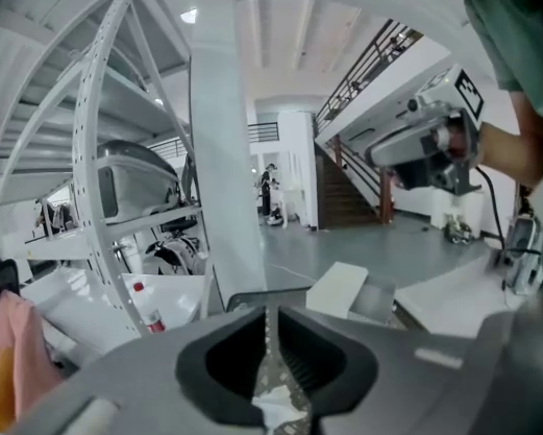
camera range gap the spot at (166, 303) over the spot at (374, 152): 40.5 cm
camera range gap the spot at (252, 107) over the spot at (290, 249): 355.9 cm
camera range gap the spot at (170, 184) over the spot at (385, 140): 41.0 cm
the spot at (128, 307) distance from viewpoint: 23.6 cm
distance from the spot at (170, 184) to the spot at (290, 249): 168.5 cm
